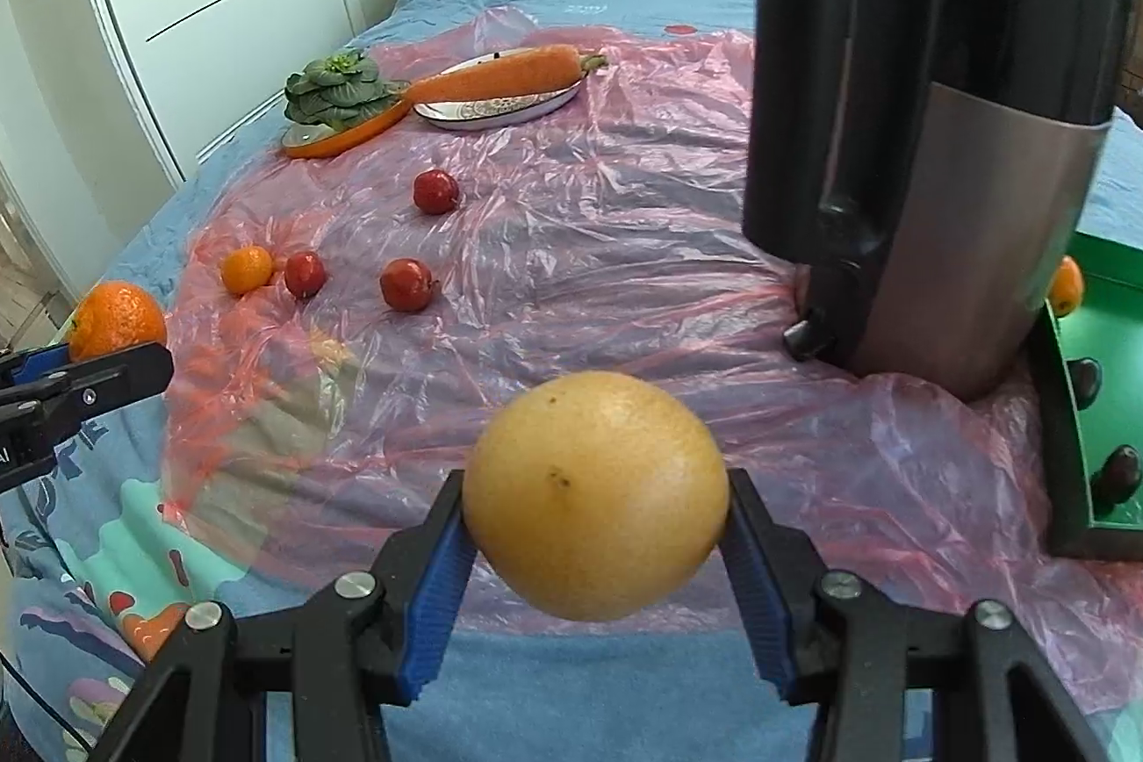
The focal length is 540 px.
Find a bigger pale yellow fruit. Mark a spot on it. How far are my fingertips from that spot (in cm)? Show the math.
Where the fingertips would meet: pixel (601, 489), depth ≈ 12.9 cm
Bigger pale yellow fruit: pixel (595, 489), depth ≈ 8.5 cm
Ahead = object depth - fingertip depth = 8.5 - 12.9 = -4.4 cm
Right of the fingertips ≈ -0.1 cm
Down from the fingertips ≈ -1.2 cm
Straight-line distance = √(ahead² + right² + down²) = √((-4.4)² + (-0.1)² + (-1.2)²) = 4.6 cm
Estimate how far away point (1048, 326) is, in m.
0.211
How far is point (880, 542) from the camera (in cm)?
18.1
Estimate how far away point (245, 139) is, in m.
0.616
